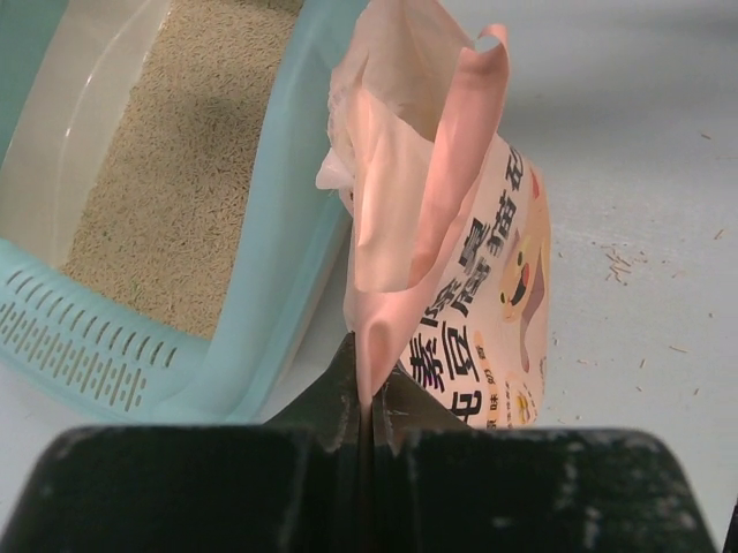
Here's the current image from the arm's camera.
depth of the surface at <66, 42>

roughly 0.413 m

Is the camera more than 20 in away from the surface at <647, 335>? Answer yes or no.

no

